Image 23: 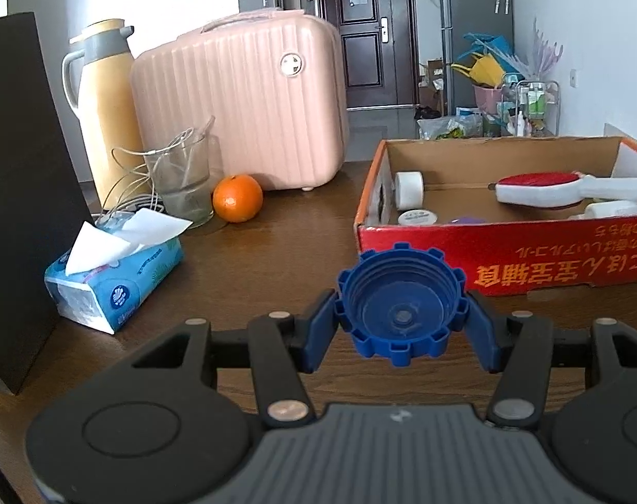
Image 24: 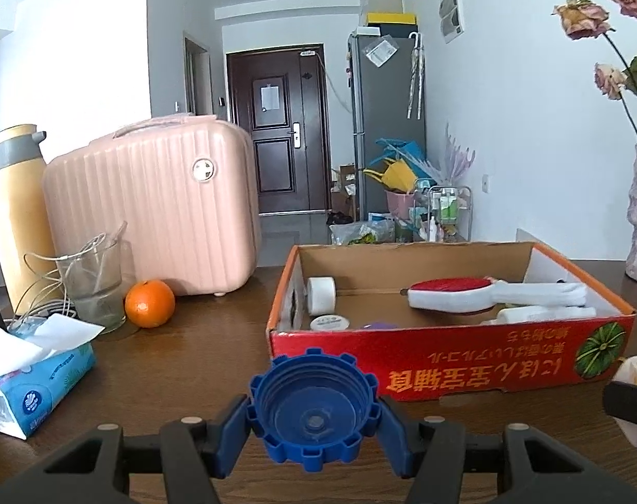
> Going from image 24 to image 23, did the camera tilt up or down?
Down
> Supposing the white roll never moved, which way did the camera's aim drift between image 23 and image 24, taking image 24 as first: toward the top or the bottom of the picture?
The bottom
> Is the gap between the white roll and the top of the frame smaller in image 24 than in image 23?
No
